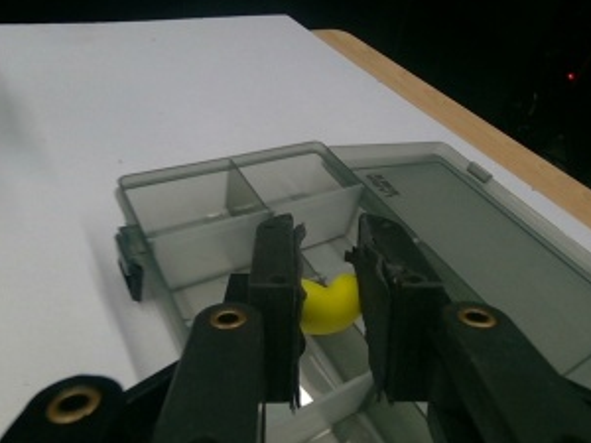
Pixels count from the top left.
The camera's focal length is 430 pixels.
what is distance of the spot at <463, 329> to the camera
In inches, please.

2.6 inches

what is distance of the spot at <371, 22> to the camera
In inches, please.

53.1 inches

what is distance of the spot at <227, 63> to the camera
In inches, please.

17.4 inches

